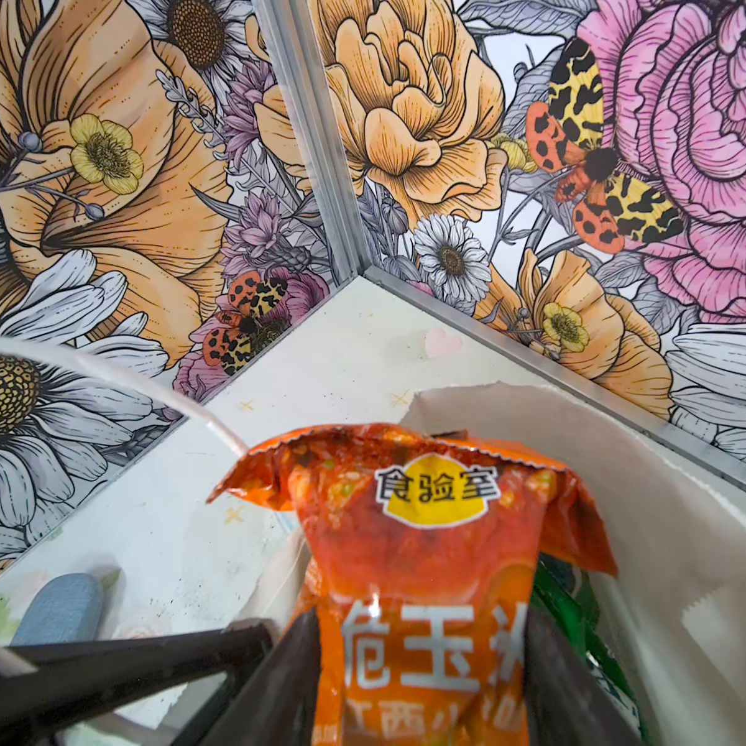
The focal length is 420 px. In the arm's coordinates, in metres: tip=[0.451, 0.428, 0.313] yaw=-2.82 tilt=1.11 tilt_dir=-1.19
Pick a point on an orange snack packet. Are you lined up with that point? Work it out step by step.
Orange snack packet: pixel (429, 549)
Going straight down, the gripper lands at: (415, 634)
Error right in the picture ≈ 0.005 m
Error up in the picture ≈ 0.012 m
Picture right, in the arm's axes = (cos(yaw), sin(yaw)) = (cos(-2.82), sin(-2.82)) = (-0.949, -0.316)
Picture up, in the arm's axes = (-sin(yaw), cos(yaw)) = (0.316, -0.949)
Move = error right · picture right + error up · picture up = 0.005 · (-0.949, -0.316) + 0.012 · (0.316, -0.949) = (-0.001, -0.013) m
Target = tip + move = (0.451, 0.428) + (-0.001, -0.013) = (0.450, 0.415) m
Distance to move = √((-0.001)² + (-0.013)²) = 0.013 m
Lined up (within 0.02 m)? 0.013 < 0.02, so yes
